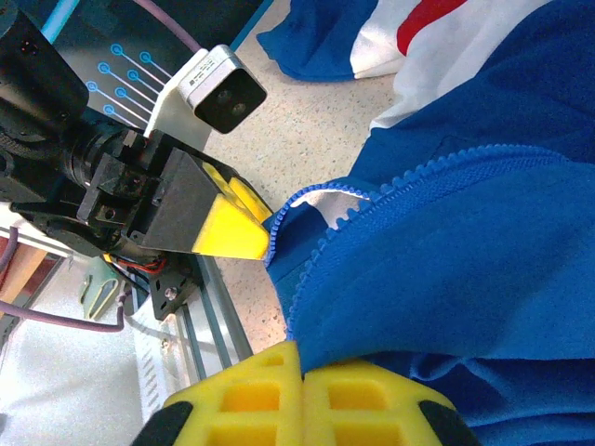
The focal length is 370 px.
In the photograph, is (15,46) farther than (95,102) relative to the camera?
No

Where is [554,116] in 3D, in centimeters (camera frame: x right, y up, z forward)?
(13.2, 5.7, 18.6)

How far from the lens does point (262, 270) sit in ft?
1.03

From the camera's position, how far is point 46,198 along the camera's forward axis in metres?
0.26

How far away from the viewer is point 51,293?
26.81 inches

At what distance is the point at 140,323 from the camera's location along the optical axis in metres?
0.41

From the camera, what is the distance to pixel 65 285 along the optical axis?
646 mm

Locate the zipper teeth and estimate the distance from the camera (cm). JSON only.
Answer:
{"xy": [321, 255], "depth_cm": 9.3}

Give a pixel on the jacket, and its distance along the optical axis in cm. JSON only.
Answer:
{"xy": [465, 260], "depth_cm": 8.1}

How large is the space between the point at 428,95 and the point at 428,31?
0.157 feet

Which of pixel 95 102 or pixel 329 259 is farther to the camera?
pixel 95 102

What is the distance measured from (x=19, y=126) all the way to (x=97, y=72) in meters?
0.45

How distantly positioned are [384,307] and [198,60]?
0.662 feet

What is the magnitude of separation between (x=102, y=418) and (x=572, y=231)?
0.46 m

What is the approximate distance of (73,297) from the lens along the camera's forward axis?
592mm

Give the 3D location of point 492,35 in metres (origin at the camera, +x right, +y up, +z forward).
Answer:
(0.124, 0.123, 0.231)

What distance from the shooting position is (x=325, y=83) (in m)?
0.37

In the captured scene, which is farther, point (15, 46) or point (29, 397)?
point (29, 397)

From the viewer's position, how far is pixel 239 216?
0.19 meters
